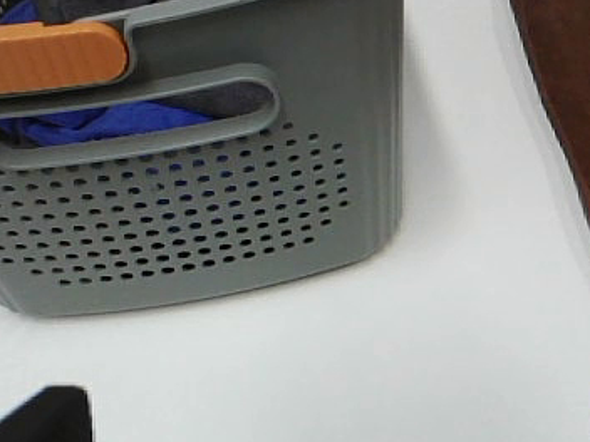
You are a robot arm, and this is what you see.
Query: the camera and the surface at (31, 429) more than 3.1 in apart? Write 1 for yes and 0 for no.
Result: 1
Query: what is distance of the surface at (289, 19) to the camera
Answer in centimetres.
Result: 32.0 cm
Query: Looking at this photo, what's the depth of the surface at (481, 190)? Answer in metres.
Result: 0.477 m
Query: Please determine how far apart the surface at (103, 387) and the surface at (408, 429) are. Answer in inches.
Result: 6.1 in
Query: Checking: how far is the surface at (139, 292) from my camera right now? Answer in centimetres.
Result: 43.2 cm
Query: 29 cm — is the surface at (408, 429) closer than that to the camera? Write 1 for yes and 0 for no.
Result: 0
